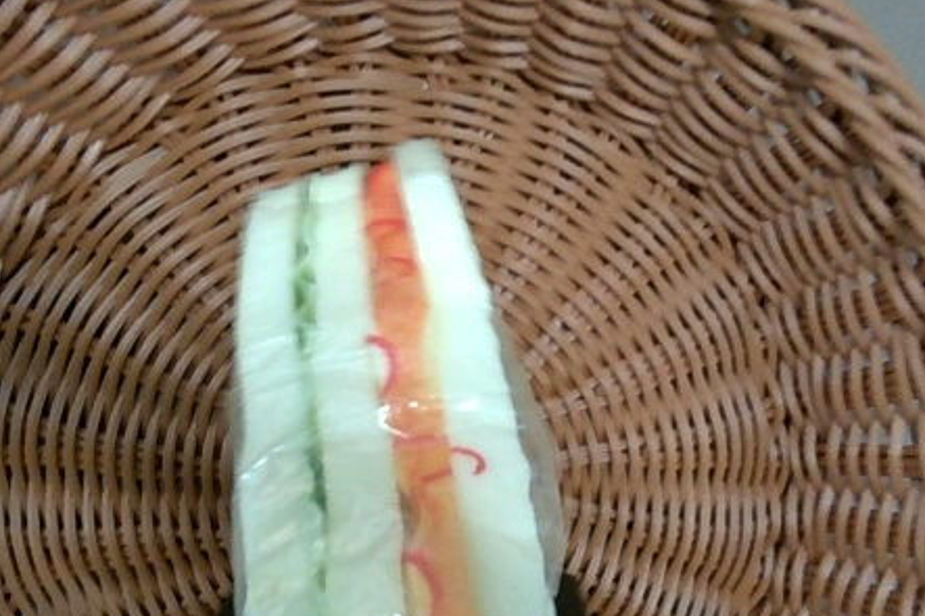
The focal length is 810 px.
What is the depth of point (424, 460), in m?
0.13
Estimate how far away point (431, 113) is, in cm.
20.8
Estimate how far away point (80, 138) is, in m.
0.20
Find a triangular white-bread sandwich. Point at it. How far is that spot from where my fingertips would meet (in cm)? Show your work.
Where the fingertips would meet: pixel (413, 612), depth ≈ 16.3 cm
Triangular white-bread sandwich: pixel (395, 552), depth ≈ 12.3 cm
Ahead = object depth - fingertip depth = 12.3 - 16.3 = -4.0 cm
Right of the fingertips ≈ 0.0 cm
Down from the fingertips ≈ -2.2 cm
Straight-line distance = √(ahead² + right² + down²) = √((-4.0)² + 0.0² + (-2.2)²) = 4.6 cm
